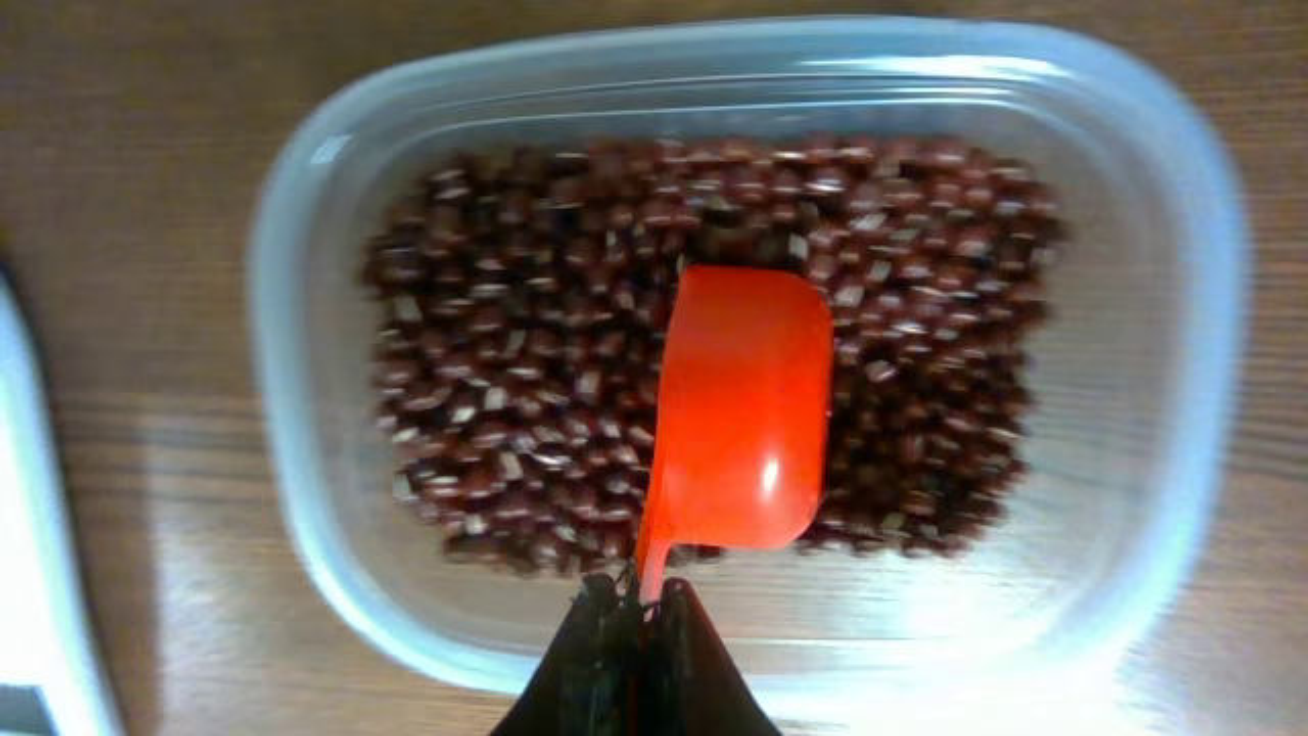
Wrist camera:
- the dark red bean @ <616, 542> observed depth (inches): 5.7
